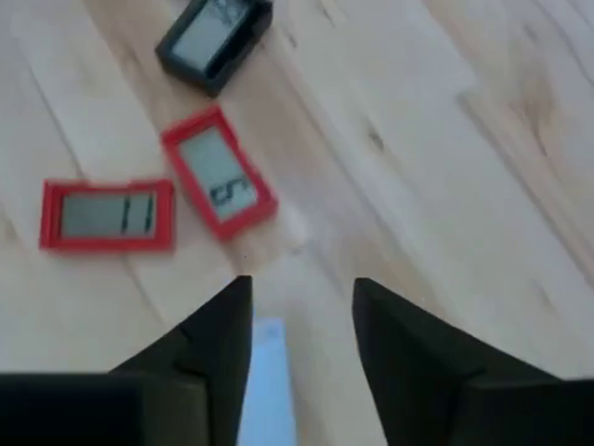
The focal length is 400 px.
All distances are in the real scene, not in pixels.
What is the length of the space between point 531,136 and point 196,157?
0.608ft

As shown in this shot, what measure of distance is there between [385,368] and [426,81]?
7.69 inches

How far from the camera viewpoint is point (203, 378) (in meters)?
0.06

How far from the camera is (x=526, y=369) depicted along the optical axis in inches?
2.51

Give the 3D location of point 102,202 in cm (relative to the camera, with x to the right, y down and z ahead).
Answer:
(-9.5, -1.0, 19.0)

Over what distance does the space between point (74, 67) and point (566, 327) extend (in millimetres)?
295

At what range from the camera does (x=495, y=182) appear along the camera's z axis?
22.6 cm

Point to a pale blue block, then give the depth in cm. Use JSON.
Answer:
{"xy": [266, 359], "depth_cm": 17.8}

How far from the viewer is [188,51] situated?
213 millimetres

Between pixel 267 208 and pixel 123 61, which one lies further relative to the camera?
pixel 123 61

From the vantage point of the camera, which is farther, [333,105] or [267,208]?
[333,105]

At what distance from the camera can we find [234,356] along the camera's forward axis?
0.08m

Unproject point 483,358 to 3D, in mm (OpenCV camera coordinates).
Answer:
(29, 22, 66)

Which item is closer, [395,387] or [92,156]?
[395,387]

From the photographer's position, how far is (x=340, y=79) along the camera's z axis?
23.1cm

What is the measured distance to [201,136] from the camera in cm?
20.3

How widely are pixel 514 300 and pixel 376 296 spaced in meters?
0.15

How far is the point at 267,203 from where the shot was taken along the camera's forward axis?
0.20 m
